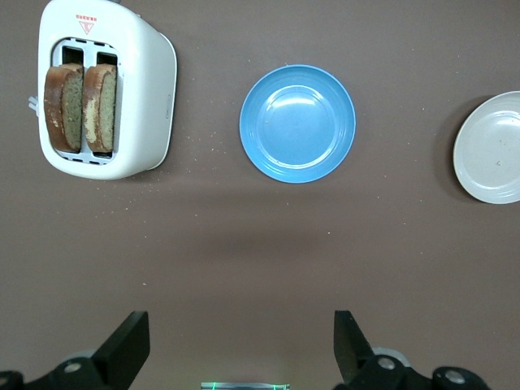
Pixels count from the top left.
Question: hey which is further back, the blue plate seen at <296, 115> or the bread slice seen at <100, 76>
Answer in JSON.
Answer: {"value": "blue plate"}

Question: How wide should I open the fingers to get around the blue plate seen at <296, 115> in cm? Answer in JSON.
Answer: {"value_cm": 19.7}

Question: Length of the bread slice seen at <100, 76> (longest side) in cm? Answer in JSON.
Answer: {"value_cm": 10.1}

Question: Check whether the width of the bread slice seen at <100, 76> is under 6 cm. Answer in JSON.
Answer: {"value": true}

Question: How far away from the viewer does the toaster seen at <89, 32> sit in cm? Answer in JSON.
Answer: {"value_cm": 37.4}

